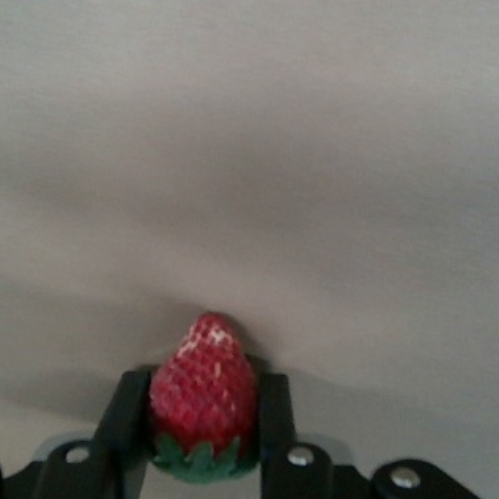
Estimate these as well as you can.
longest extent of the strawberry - 4 centimetres
